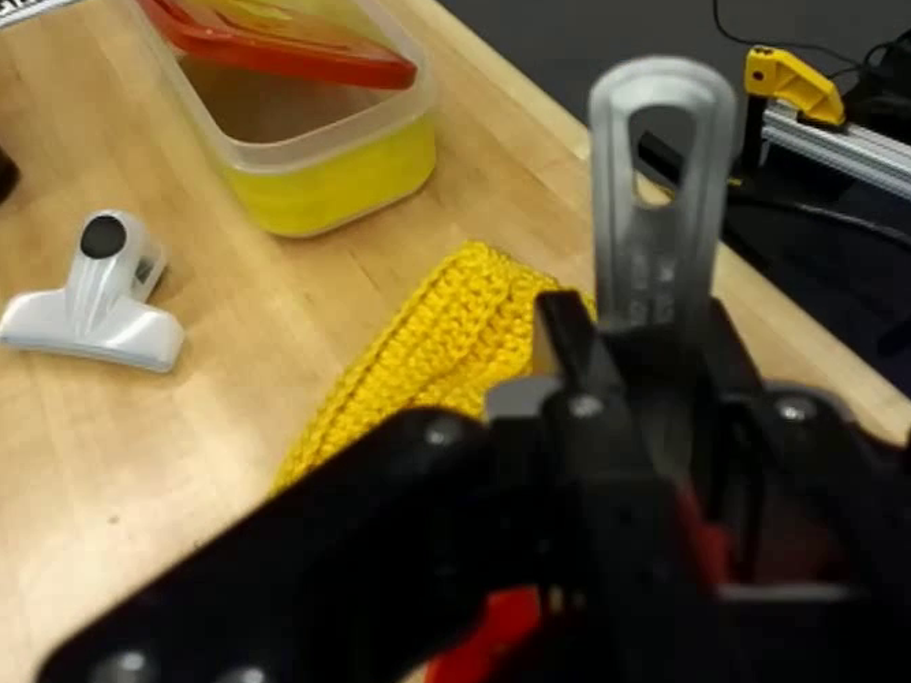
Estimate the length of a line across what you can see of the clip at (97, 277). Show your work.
Actual span ≈ 6.8 cm
Endpoints: (85, 356), (109, 211)
Span in the image = sqrt((109 - 85)^2 + (356 - 211)^2) = 147 px
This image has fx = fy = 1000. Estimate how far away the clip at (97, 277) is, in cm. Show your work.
Distance = focal length * actual span / span in the image = 1000 * 6.8 / 147 = 46.3 cm
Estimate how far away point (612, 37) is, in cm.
238.0
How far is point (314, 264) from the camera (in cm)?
49.6
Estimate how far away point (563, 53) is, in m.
2.360
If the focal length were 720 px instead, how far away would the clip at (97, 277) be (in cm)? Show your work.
Distance = focal length * actual span / span in the image = 720 * 6.8 / 147 = 33.3 cm
